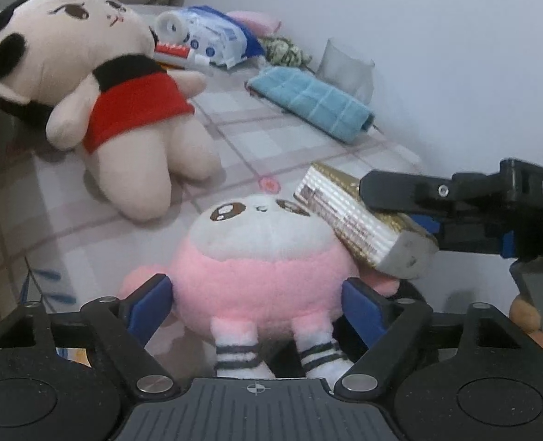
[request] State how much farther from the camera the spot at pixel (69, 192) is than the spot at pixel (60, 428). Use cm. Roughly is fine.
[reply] 16
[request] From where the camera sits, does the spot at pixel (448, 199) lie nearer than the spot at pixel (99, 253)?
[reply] yes
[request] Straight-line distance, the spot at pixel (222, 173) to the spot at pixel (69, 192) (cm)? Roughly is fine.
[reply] 13
